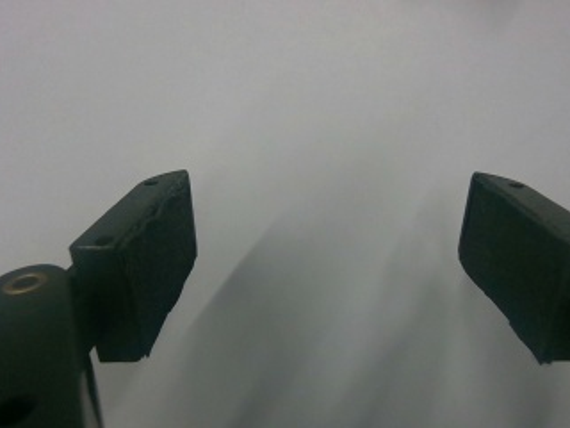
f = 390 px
Between the spot at (8, 123) and the spot at (134, 207), the greater distance from the camera belongs to the spot at (8, 123).
The image puts the spot at (59, 52) at a depth of 0.170 m.
Straight-line distance, the spot at (232, 375) to the spot at (332, 407): 0.027 m.
The distance between the lens and the spot at (232, 375) is 0.103 m.
The distance from the camera to the spot at (241, 300) is 0.113 m.
The image puts the spot at (332, 407) at a depth of 0.098 m.
The actual distance between the spot at (134, 207) and the spot at (392, 302) is close to 0.072 m.
Measured from the camera, the spot at (392, 302) is 0.109 m away.
